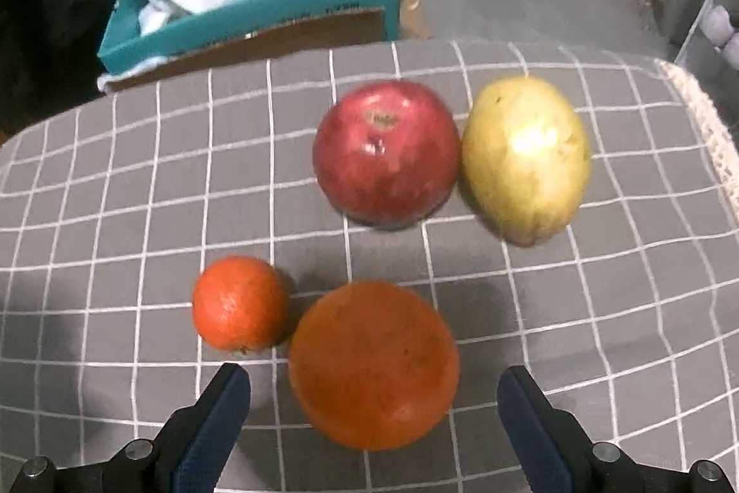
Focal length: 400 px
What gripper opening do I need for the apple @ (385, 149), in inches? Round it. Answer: Edge to edge, the apple @ (385, 149) spans 3 inches.
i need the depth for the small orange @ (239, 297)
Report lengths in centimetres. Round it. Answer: The distance from the camera to the small orange @ (239, 297) is 15 centimetres.
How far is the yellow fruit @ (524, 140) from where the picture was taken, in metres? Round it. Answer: The yellow fruit @ (524, 140) sits 0.15 metres from the camera.
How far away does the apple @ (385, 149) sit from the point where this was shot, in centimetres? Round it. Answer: The depth of the apple @ (385, 149) is 16 centimetres.
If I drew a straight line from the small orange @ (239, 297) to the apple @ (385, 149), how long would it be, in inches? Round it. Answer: The distance from the small orange @ (239, 297) to the apple @ (385, 149) is 3 inches.
